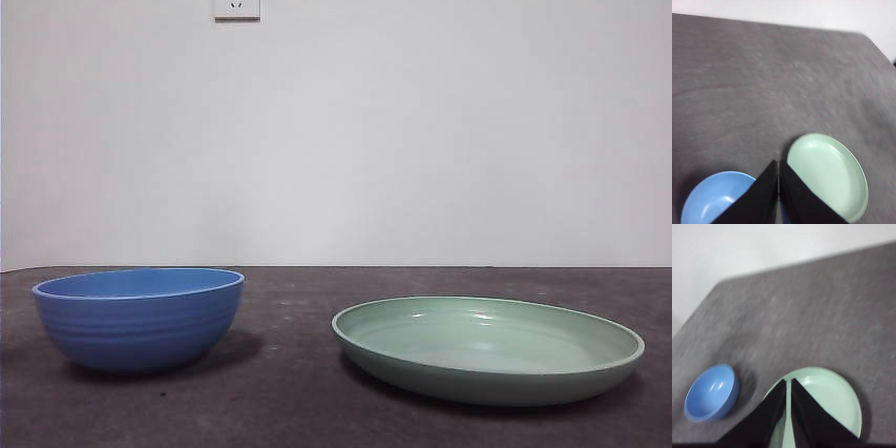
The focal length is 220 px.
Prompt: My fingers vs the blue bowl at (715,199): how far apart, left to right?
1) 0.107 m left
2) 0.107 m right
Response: 1

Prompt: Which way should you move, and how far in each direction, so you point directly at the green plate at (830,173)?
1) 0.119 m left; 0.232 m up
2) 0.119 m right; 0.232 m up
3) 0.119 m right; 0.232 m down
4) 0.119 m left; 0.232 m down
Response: 3

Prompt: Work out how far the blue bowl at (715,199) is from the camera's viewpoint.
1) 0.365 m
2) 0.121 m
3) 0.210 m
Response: 1

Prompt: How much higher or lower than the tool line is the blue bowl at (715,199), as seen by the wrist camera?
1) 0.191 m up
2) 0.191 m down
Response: 2

